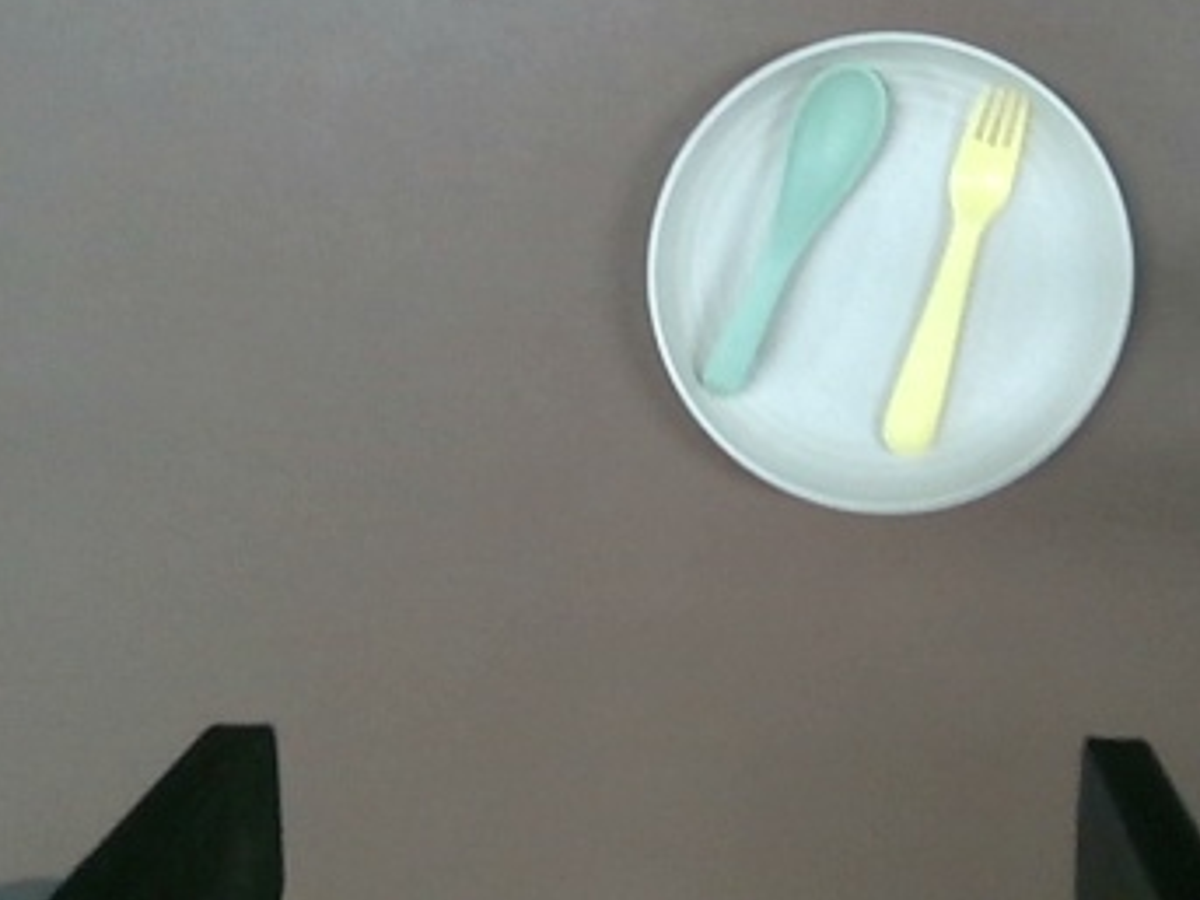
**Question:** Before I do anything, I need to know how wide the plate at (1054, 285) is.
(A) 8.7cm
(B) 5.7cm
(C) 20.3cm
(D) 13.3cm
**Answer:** C

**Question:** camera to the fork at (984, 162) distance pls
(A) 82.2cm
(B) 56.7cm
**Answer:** B

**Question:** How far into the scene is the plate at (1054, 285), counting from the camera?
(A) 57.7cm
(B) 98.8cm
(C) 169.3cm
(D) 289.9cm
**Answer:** A

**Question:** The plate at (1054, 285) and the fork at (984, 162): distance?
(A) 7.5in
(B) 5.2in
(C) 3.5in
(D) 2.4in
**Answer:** D

